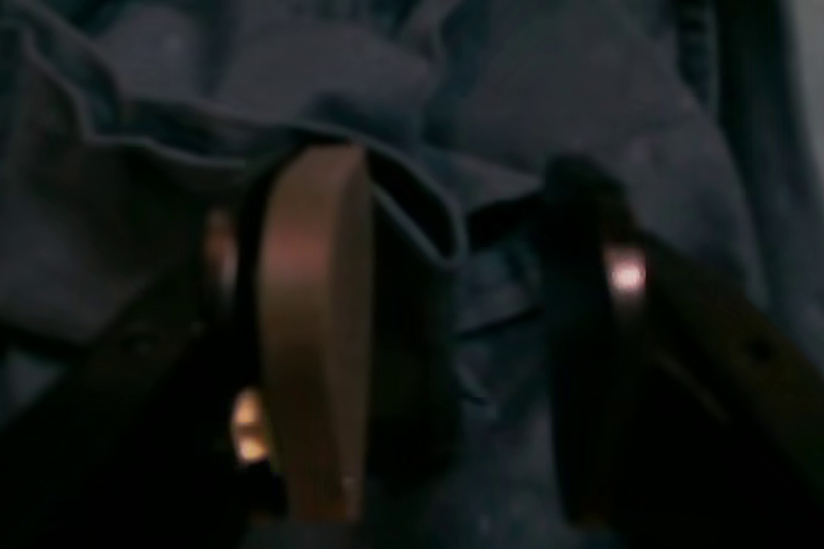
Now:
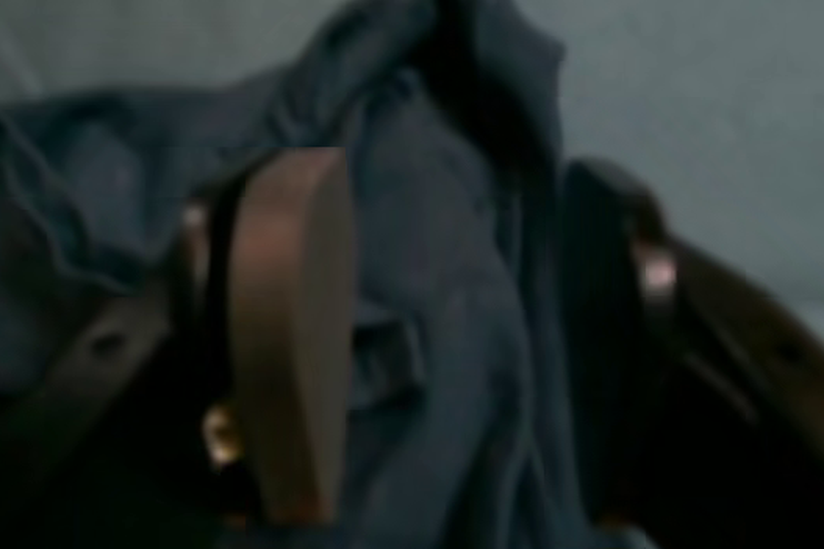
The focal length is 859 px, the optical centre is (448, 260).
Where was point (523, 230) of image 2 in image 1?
[721, 53]
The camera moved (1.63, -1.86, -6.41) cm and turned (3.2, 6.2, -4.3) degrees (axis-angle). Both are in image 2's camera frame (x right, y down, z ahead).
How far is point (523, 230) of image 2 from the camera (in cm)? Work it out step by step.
Same point in image 1: (721, 53)
Lens distortion: small
With the camera's turn undone = (721, 53) rotated by (-3.2, -6.2, 4.3) degrees = (632, 125)
Shift in x = 632 − 523 = 109 px
Pixels from centre = 632 − 448 = 184 px
Depth = (focal length × move right − pixels from centre × move ahead) / shift = (859 × 1.63 − 184 × (-6.41)) / 109 = (1400.17 − (-1179.44)) / 109 = 2579.61 / 109 = 23.7 cm
